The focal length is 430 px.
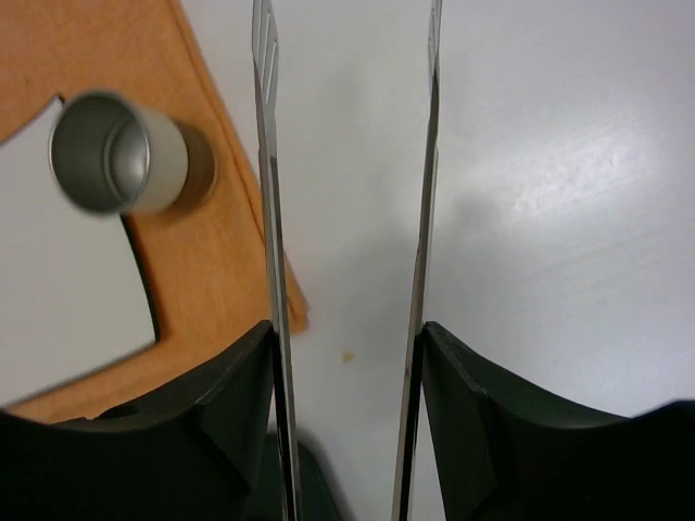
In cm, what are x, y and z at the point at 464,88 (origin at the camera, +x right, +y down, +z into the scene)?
(7.2, -11.7, 28.1)

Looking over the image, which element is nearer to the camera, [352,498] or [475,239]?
[475,239]

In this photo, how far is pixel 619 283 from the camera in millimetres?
268

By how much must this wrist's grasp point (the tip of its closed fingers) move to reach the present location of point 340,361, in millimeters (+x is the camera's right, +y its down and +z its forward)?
(-9, 51, 174)

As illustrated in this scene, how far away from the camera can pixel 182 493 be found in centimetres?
6.7

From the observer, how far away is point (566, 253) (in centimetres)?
27.4

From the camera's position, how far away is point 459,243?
0.955 ft

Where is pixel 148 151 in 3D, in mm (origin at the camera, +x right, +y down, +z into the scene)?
(-122, -67, 249)

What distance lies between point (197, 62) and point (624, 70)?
294mm

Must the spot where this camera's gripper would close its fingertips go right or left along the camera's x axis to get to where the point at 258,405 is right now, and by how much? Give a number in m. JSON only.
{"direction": "left", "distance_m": 0.024}

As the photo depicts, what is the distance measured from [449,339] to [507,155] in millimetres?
196

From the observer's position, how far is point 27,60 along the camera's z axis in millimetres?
357

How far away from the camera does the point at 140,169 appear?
0.321 metres

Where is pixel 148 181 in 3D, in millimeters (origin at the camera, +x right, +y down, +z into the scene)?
(-125, -51, 255)

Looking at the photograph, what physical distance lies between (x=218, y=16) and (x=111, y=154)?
0.132 m

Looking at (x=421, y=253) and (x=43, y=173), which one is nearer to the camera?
(x=421, y=253)

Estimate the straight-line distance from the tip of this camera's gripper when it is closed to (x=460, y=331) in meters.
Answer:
0.168

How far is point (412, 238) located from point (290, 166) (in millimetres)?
105

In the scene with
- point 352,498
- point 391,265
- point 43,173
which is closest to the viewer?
point 391,265

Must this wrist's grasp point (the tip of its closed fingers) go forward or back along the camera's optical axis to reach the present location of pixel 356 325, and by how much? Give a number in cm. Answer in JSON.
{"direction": "forward", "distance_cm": 16.8}

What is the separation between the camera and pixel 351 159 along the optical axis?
305 mm

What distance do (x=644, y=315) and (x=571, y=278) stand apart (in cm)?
4.9

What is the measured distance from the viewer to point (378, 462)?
0.323 metres

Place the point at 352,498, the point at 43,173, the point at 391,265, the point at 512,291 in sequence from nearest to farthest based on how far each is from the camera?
the point at 512,291
the point at 391,265
the point at 352,498
the point at 43,173

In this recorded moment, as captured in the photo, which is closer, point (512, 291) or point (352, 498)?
point (512, 291)

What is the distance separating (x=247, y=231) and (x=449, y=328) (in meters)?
0.163

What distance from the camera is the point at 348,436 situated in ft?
1.073
